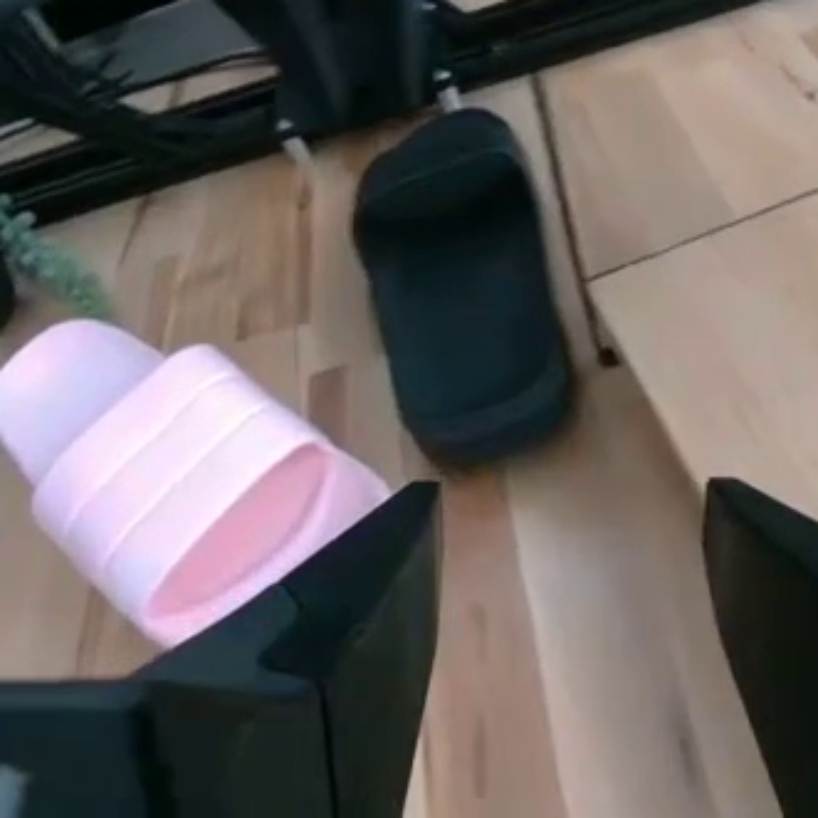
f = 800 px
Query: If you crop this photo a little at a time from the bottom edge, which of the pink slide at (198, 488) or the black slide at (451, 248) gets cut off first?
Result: The pink slide
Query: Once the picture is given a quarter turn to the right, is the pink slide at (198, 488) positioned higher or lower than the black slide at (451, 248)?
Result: Higher
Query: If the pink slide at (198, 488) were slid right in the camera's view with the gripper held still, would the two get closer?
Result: Yes
